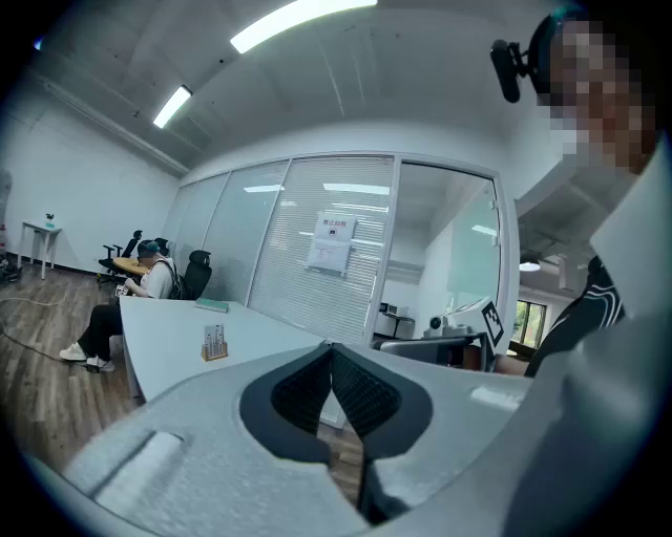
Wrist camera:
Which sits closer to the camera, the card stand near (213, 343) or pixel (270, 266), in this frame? the card stand near (213, 343)
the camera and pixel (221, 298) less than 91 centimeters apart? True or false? false
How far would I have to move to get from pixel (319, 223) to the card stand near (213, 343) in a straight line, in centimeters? approx. 112.9 centimeters
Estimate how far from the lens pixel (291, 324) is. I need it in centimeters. approx. 124.9 centimeters
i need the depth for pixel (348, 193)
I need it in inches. approx. 52.2 inches
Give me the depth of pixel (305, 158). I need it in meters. approx. 1.556 meters
